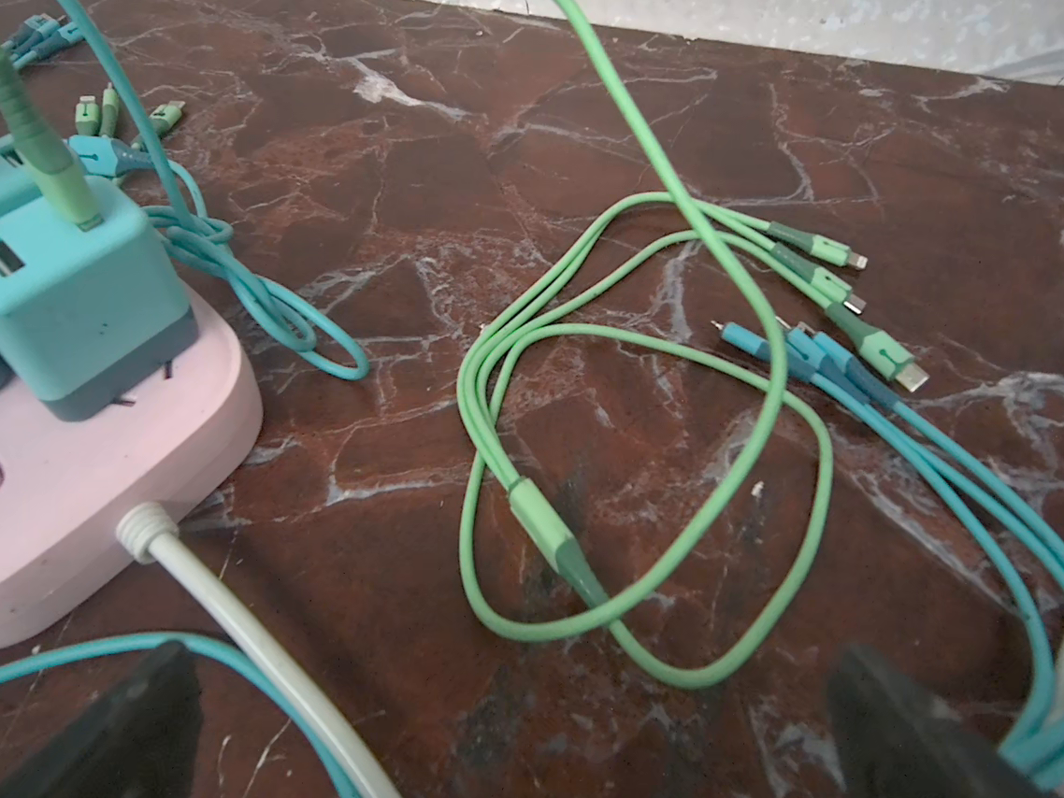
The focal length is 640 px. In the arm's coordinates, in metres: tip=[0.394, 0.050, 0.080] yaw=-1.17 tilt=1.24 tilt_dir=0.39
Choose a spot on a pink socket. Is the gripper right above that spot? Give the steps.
Pink socket: pixel (19, 522)
Where the gripper would land: (490, 777)
Gap right in the image ≈ -0.112 m
Gap up in the image ≈ 0.042 m
Image right, in the arm's axes = (cos(yaw), sin(yaw)) = (cos(-1.17), sin(-1.17)) = (0.390, -0.921)
Image up, in the arm's axes = (-sin(yaw), cos(yaw)) = (0.921, 0.390)
Move = gap right × image right + gap up × image up = -0.112 × (0.390, -0.921) + 0.042 × (0.921, 0.390) = (-0.005, 0.120) m
Goal = tip + move = (0.394, 0.050) + (-0.005, 0.120) = (0.389, 0.170) m
Length of the move = √((-0.005)² + 0.120²) = 0.120 m
Lined up (within 0.02 m)? 0.120 ≥ 0.02, so no
